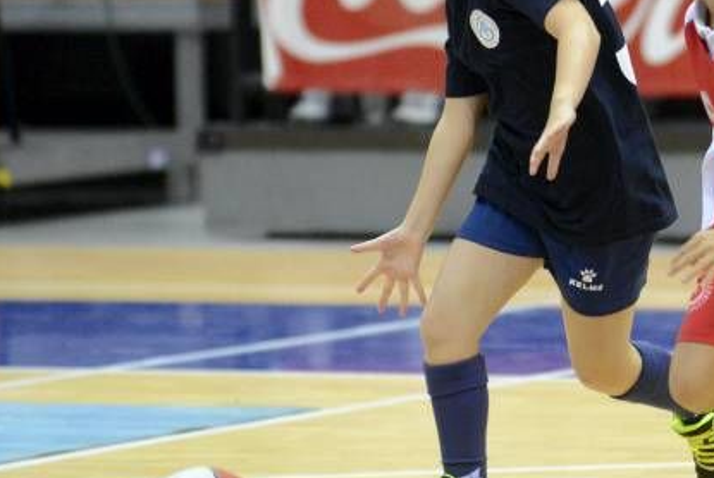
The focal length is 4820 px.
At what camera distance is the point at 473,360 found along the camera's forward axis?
10.1 metres

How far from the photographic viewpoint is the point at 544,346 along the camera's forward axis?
16585 mm

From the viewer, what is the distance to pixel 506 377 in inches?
600

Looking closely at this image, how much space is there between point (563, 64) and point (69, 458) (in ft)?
11.3

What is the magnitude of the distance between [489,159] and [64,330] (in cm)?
715

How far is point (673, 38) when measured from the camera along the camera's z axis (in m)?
21.1

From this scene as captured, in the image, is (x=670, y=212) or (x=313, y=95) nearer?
(x=670, y=212)

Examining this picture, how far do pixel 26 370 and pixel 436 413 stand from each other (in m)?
5.72

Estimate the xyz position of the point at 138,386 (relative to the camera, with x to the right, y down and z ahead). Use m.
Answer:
(-0.68, 0.46, 15.07)

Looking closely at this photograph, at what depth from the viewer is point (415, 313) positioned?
60.6 feet

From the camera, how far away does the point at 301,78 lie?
22160 millimetres

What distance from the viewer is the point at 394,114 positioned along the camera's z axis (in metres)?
22.9

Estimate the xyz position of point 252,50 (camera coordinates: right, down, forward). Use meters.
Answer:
(-0.50, -0.90, 23.03)

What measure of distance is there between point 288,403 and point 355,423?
750 mm

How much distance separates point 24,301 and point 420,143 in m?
3.41

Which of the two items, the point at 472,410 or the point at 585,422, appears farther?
the point at 585,422

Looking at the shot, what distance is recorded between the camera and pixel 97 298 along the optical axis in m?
19.1

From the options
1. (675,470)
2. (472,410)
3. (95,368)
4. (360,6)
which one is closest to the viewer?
(472,410)

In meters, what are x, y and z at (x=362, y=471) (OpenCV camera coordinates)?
(0.01, 0.59, 12.30)

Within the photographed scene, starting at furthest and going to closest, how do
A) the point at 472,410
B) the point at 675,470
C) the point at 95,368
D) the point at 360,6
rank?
the point at 360,6
the point at 95,368
the point at 675,470
the point at 472,410

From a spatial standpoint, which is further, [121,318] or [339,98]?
[339,98]

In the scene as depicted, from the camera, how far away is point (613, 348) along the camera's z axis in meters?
10.5

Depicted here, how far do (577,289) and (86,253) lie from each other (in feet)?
39.2
